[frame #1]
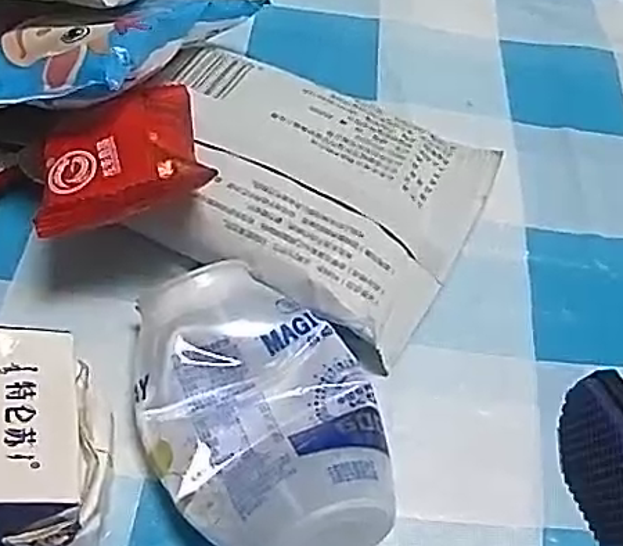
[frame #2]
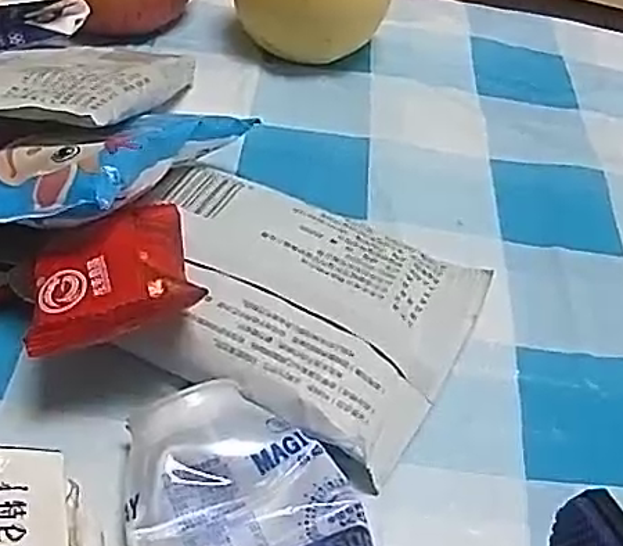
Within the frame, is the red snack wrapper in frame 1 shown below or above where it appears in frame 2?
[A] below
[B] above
B

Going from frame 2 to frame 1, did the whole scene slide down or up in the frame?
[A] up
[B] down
A

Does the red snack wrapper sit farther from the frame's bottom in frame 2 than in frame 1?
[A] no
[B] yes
A

